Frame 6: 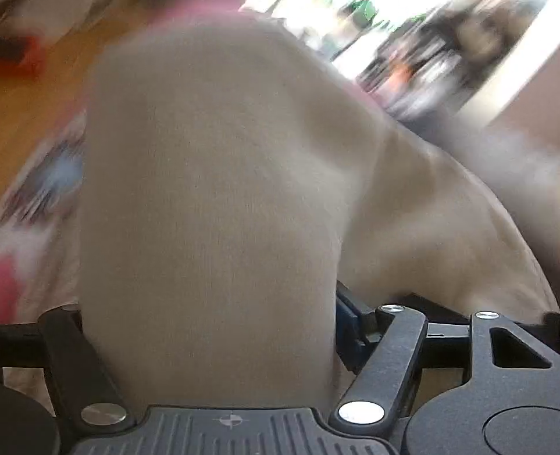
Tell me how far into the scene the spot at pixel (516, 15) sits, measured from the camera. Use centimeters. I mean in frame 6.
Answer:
168.1
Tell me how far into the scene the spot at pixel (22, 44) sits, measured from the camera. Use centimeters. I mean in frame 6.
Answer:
93.4
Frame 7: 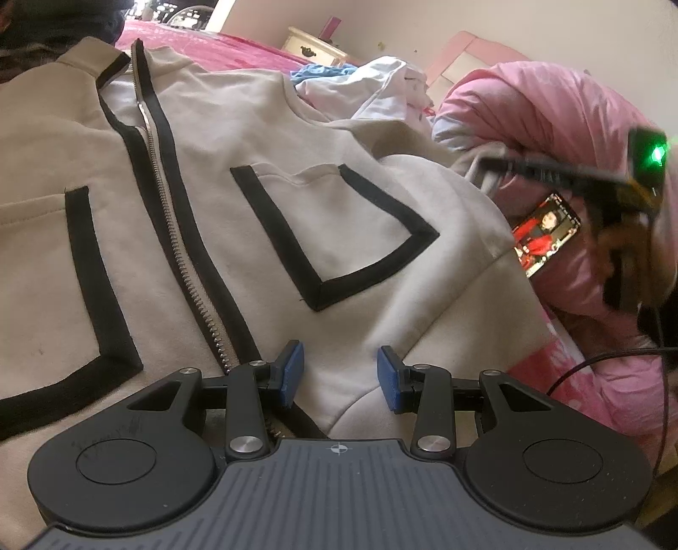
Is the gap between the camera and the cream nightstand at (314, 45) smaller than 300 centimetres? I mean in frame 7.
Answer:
Yes.
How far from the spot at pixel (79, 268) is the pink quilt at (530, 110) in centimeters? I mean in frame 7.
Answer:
51.2
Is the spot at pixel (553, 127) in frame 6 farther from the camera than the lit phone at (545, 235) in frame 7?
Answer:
Yes.
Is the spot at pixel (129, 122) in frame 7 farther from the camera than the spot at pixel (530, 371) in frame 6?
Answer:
Yes.
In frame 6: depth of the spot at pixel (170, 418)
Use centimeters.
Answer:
6.2
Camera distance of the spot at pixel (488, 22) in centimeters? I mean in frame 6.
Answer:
176.6
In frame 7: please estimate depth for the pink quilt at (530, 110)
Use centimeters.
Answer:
34.2
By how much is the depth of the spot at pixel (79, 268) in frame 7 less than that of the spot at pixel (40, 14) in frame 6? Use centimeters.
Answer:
101.0
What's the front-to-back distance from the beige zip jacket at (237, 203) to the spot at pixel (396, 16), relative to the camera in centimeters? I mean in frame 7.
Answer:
106.2
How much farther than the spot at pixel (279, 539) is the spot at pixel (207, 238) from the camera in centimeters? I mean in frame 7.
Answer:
12.8
